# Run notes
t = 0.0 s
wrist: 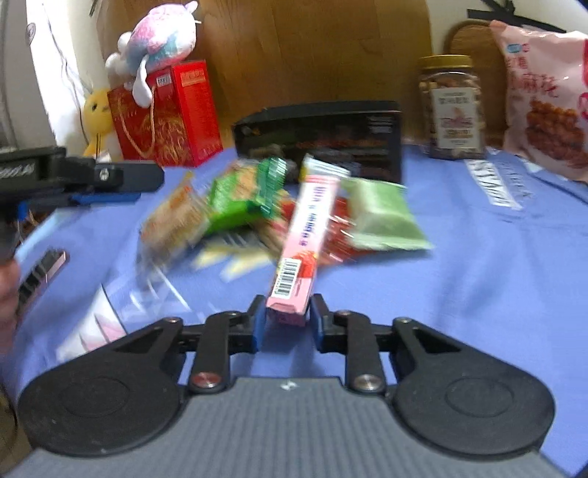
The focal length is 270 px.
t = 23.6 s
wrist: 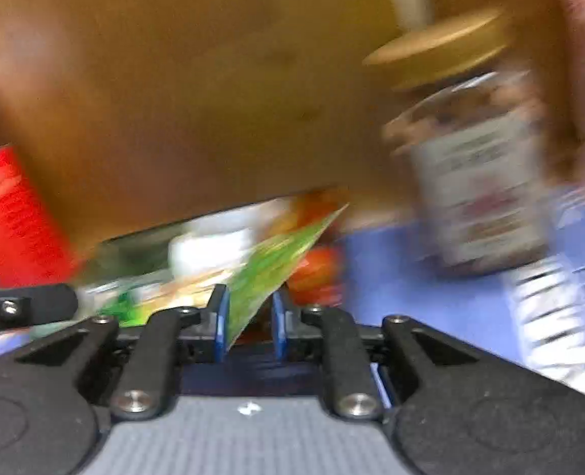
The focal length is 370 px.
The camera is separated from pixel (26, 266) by 32.8 centimeters.
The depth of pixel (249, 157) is 33.6 centimeters.
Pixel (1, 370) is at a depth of 5.3 centimeters.
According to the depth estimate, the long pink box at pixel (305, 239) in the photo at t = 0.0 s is 16.3 centimeters from the camera.
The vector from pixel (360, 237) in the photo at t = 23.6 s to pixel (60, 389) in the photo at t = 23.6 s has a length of 28.6 centimeters.
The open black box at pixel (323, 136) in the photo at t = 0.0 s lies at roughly 28.1 centimeters from the camera.
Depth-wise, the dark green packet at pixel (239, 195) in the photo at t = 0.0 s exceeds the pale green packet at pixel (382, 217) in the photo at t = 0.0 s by 3.8 centimeters.
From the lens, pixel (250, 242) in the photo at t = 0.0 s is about 24.3 centimeters away.
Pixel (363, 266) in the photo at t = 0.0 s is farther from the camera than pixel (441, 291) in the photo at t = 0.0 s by 3.7 centimeters.
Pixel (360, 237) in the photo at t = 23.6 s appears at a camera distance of 32.0 centimeters.
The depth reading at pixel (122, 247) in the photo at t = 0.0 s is 28.1 centimeters.
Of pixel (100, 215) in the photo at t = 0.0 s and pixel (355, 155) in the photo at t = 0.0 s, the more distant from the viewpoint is pixel (100, 215) in the photo at t = 0.0 s.
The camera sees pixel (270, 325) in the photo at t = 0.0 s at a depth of 16.8 centimeters.
